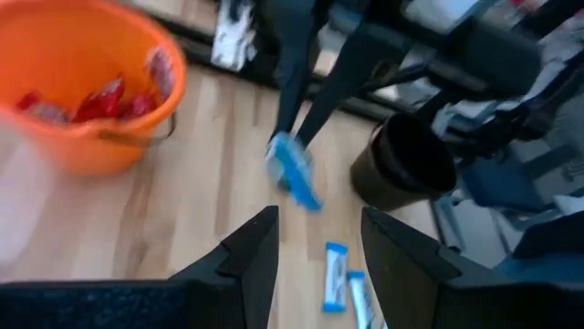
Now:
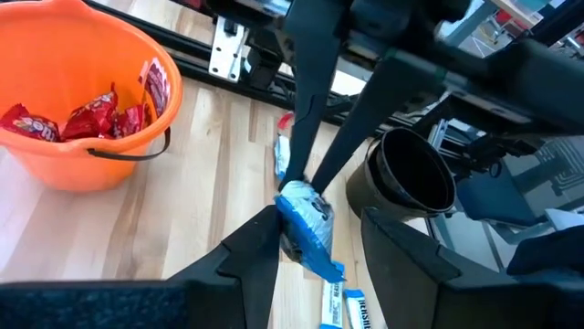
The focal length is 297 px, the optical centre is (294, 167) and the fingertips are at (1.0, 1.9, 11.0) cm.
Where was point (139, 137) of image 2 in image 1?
[145, 121]
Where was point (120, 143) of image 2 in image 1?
[128, 126]
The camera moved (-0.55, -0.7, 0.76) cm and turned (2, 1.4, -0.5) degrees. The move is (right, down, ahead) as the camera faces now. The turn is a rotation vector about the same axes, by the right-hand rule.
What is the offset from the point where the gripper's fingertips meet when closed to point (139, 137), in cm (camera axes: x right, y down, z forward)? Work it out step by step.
Match in image 1: (145, 121)
Lens distortion: small
Corrected for the turn = (145, 121) rotated by (-2, -1.4, 0.5) degrees = (137, 130)
Shift in y = 130 − 137 = -7 px, too small to triangulate
Depth by eye ≈ 24.2 cm
Right of the camera ≈ -12.8 cm
Down from the camera ≈ -2.4 cm
From the fingertips = (right, down, depth) − fingertips = (-12.8, -2.4, 24.2) − (1.0, 1.9, 11.0) = (-13.8, -4.3, 13.2) cm
Is that point where the fingertips would close? no
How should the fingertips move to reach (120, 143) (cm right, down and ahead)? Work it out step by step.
Match in image 1: (128, 126)
Lens distortion: small
Corrected for the turn = (128, 126) rotated by (-2, -1.4, 0.5) degrees = (119, 135)
Shift in y = 135 − 143 = -8 px, too small to triangulate
Depth by eye ≈ 23.1 cm
Right of the camera ≈ -13.7 cm
Down from the camera ≈ -1.9 cm
From the fingertips = (right, down, depth) − fingertips = (-13.7, -1.9, 23.1) − (1.0, 1.9, 11.0) = (-14.7, -3.8, 12.1) cm
Is that point where the fingertips would close? no
